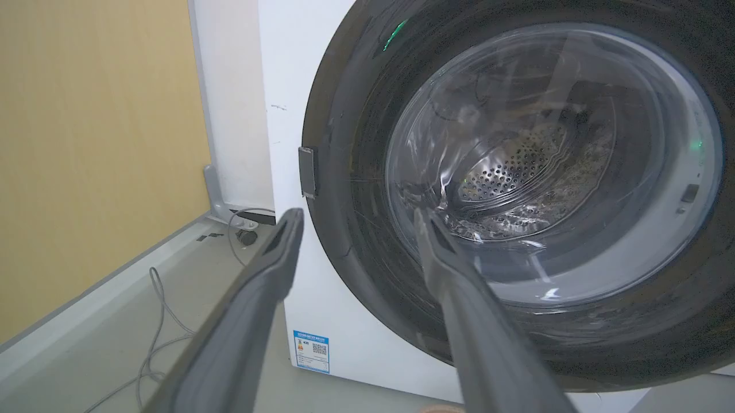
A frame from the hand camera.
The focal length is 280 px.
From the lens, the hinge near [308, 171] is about 0.322 m away.
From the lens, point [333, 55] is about 0.274 m away.
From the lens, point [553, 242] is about 0.373 m away.
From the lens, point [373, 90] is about 0.294 m away.
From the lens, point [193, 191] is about 0.932 m away.
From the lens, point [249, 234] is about 0.976 m away.
